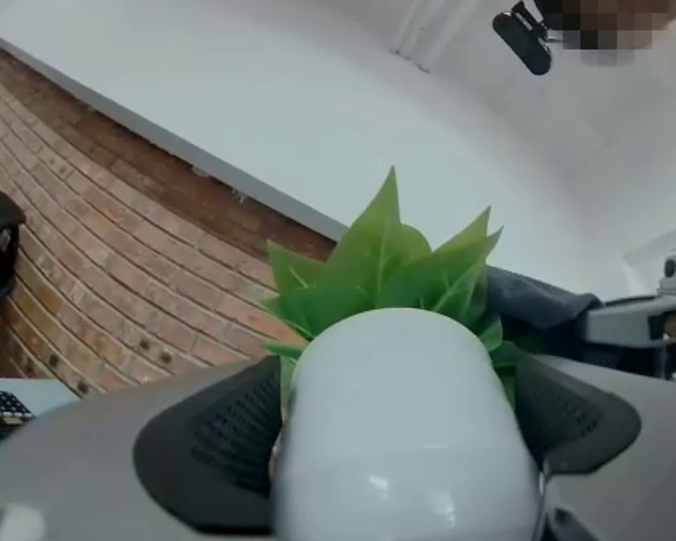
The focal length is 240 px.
Work out how far the pot at (407,463) is from pixel (547,246). Use cm. Just the number.
132.0
checking depth order, pixel (447,431) or pixel (574,83) nearer the camera?
pixel (447,431)
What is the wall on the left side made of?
Reddish-brown brick
Distance of the pot at (407,463) from the lens, in cm? Just the number.
5.2
Not the pixel distance, the real one: how far is pixel (574,83) from pixel (451,198), in cm? Just the number.
153.7
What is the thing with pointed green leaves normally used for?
Decorating a room
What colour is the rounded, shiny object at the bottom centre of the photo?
It is white.
